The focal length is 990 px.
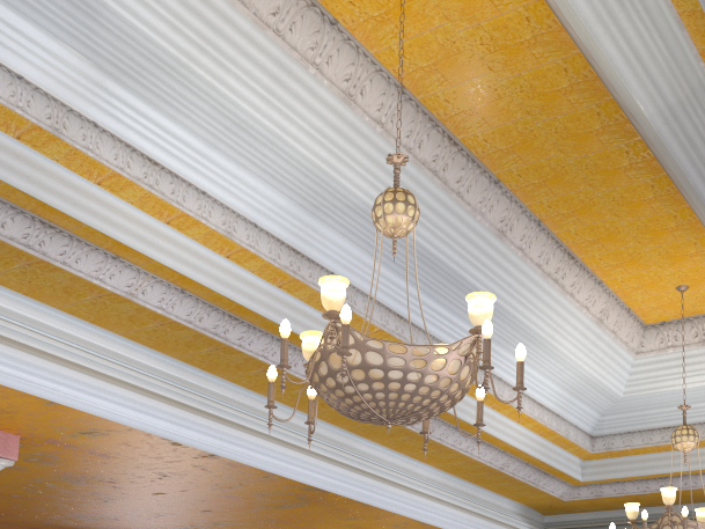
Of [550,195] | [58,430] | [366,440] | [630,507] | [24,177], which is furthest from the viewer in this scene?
[366,440]

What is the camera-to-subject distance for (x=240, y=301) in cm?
557

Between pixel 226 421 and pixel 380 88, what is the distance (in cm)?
211

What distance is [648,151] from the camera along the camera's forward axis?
604cm

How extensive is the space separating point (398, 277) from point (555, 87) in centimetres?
151

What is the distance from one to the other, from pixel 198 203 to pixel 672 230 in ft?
11.0

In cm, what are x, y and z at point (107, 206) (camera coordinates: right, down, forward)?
(-115, -25, 491)

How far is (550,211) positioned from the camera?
6.71m

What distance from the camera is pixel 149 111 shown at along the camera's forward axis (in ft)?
16.0

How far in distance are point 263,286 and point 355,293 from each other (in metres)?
0.72

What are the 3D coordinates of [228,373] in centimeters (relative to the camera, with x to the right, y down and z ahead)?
(-79, 68, 633)

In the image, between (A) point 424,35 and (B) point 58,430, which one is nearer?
(A) point 424,35

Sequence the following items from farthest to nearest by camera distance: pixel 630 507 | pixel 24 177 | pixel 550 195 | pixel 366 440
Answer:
pixel 366 440, pixel 630 507, pixel 550 195, pixel 24 177

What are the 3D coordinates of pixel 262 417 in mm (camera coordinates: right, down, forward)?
(-610, 1005, 6663)

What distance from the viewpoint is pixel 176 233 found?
5.25 m

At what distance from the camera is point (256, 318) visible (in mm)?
5755

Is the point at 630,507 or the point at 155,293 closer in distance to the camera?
the point at 155,293

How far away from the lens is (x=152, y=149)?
499cm

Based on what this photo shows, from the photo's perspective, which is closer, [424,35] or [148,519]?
[424,35]

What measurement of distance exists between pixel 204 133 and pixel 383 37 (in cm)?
99

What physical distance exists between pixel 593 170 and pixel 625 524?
15.8ft

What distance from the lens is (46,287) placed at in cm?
522

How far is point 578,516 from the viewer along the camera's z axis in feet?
32.8
